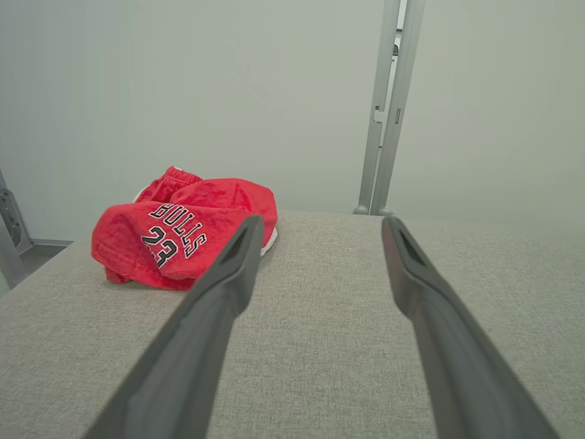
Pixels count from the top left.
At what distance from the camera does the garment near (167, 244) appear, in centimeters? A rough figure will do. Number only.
30
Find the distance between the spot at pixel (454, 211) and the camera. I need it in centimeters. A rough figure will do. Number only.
79
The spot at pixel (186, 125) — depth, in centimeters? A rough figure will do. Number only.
75
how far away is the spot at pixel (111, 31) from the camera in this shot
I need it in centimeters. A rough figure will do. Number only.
66
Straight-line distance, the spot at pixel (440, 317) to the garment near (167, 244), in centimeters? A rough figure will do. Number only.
28
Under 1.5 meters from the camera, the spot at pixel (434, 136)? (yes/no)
yes
